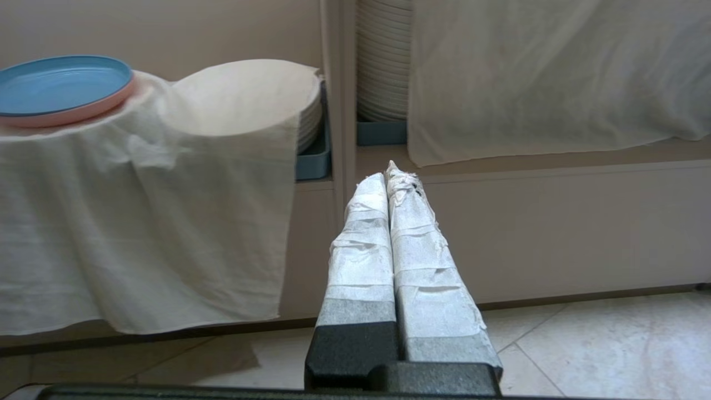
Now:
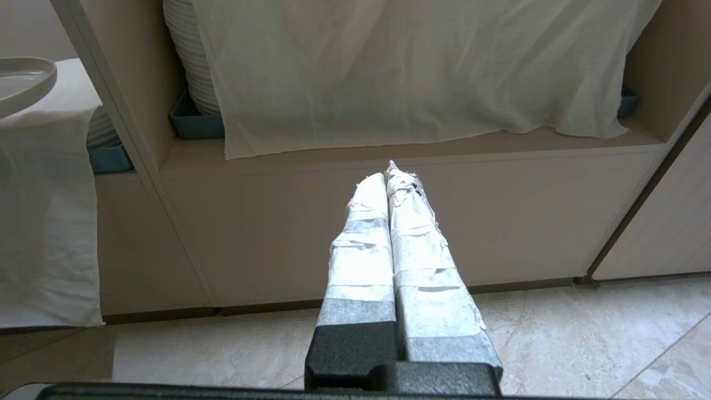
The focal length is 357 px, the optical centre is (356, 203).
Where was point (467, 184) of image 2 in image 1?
[640, 191]
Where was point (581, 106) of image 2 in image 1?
out of view
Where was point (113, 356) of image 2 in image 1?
[251, 365]
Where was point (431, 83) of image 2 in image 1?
[617, 91]
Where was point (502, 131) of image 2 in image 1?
[675, 138]
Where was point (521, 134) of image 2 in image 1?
[695, 141]
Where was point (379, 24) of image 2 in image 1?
[584, 31]
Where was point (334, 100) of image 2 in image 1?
[519, 107]
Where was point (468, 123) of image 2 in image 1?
[643, 130]
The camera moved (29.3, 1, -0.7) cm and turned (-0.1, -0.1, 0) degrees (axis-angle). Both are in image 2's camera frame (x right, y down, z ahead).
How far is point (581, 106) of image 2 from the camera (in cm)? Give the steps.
Same point in image 1: out of view, so can't triangulate
Depth ≈ 56.9 cm
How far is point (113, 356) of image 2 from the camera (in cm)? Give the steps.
Same point in image 1: (251, 365)
Lens distortion: small
Corrected for the turn = (251, 365) rotated by (0.1, 0.1, 0) degrees = (252, 364)
Shift in x = 252 − 113 = 139 px
Pixels from centre = 252 − 356 = -104 px
Depth = (focal length × move right − pixels from centre × move ahead) ÷ shift = (357 × 29.3 − (-104) × (-0.7)) ÷ 139 = (10460.1 − 72.8) ÷ 139 = 10387.3 ÷ 139 = 74.7 cm
